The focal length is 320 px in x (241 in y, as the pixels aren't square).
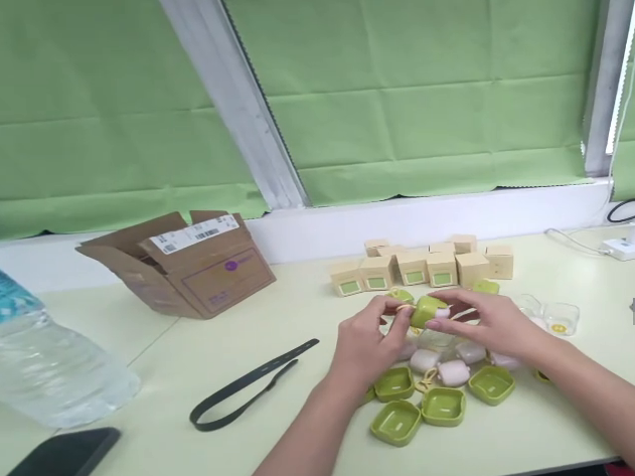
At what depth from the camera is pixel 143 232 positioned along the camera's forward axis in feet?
2.404

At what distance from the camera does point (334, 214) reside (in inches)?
31.56

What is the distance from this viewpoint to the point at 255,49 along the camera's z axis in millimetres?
731

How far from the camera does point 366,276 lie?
0.597 m

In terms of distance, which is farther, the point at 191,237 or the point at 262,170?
the point at 262,170

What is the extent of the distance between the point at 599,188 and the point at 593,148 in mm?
132

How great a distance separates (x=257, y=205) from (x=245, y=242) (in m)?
0.205

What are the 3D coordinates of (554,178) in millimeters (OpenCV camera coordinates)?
(573, -215, 687)

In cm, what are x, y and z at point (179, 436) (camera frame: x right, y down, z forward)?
(-14.3, 29.0, 41.6)

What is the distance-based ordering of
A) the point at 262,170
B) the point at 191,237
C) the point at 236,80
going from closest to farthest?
the point at 191,237, the point at 236,80, the point at 262,170

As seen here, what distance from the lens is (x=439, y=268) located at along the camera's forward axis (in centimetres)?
54.6

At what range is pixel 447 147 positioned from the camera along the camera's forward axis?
2.475 ft

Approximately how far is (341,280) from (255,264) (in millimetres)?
199

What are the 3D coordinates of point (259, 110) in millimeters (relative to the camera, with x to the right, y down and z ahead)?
(-98, -328, 758)

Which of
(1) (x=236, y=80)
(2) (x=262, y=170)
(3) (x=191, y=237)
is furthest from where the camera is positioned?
(2) (x=262, y=170)

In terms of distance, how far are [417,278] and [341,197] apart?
1.270 feet

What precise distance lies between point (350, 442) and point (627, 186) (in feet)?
2.771

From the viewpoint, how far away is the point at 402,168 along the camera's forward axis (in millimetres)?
807

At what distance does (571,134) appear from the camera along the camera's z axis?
26.05 inches

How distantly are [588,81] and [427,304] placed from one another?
77.2cm

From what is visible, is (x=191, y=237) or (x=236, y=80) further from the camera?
(x=236, y=80)

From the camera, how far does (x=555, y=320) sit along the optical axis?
1.162 ft
